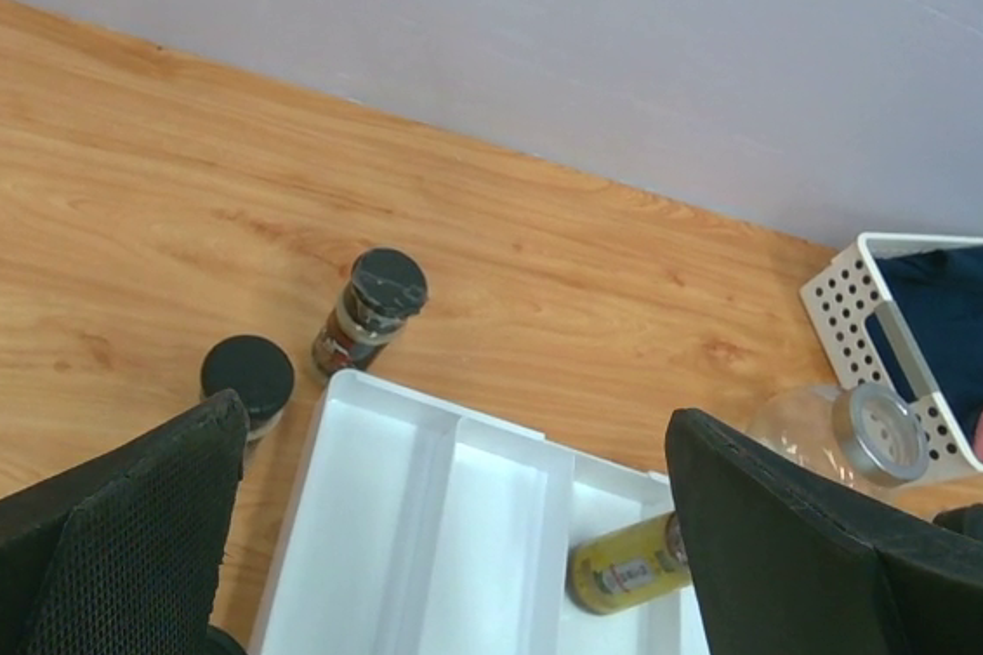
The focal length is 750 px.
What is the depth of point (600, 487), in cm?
49.7
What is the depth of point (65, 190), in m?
0.448
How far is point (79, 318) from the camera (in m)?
0.417
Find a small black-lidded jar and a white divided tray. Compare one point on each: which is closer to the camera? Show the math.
Small black-lidded jar: pixel (247, 363), depth ≈ 33.5 cm
White divided tray: pixel (426, 633), depth ≈ 41.1 cm
Depths: 33.5 < 41.1
Closer: small black-lidded jar
